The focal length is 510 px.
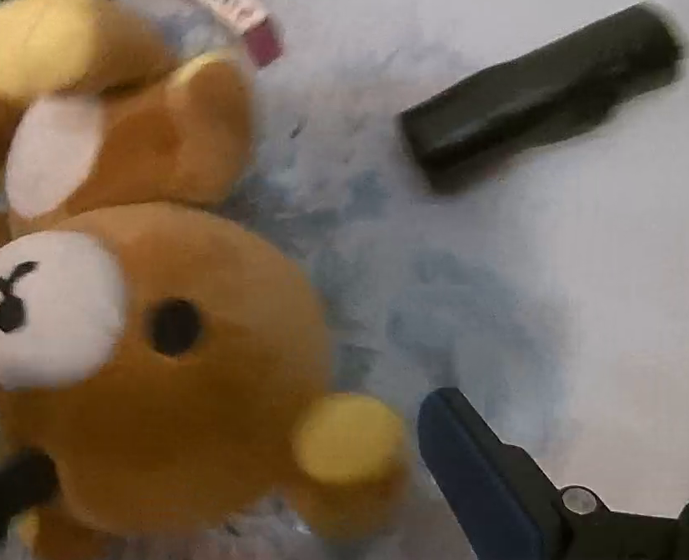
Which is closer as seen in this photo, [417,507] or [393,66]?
[417,507]

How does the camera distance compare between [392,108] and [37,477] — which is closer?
[37,477]

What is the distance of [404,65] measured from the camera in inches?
8.84

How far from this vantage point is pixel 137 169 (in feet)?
0.41

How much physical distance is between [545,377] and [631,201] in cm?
8.2

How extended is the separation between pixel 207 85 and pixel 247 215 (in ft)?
0.29

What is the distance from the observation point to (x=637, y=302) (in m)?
0.18

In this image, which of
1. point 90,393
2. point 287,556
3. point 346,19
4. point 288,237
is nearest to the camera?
point 90,393

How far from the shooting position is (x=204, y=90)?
5.13 inches

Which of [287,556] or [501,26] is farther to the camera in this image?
[501,26]

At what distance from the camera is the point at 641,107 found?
199mm

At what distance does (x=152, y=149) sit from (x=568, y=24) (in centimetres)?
21.1

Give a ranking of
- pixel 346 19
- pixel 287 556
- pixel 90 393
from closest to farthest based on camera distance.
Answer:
pixel 90 393 → pixel 287 556 → pixel 346 19

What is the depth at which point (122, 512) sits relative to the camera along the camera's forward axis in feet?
0.37

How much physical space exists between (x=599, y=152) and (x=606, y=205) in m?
0.02

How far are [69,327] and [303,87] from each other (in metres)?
0.17

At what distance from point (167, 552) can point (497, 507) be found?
5.90 inches

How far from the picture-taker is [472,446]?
0.313 feet

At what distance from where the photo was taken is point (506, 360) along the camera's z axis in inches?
7.24

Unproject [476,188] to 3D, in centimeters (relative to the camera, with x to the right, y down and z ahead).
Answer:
(5.5, -3.5, 20.4)

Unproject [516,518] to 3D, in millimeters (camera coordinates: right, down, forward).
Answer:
(31, 40, 77)

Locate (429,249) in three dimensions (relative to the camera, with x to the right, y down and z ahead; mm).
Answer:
(33, -11, 200)

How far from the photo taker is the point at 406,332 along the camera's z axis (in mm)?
192
